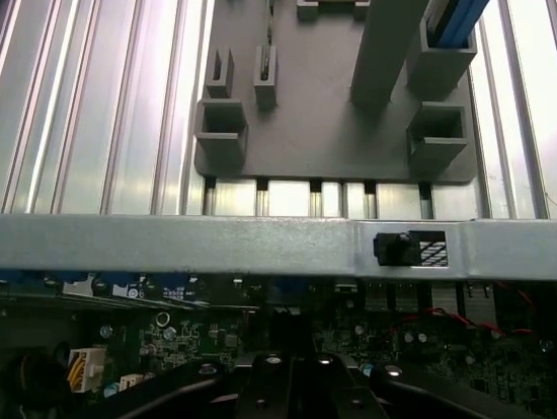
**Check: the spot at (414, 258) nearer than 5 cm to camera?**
No

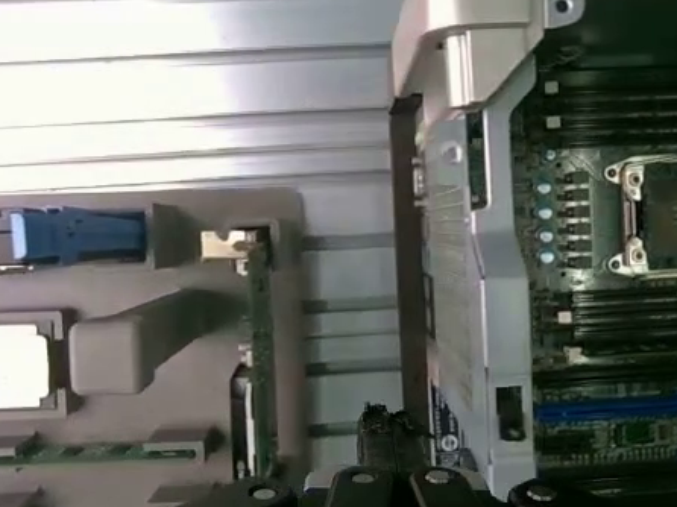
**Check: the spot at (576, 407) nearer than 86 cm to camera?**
Yes

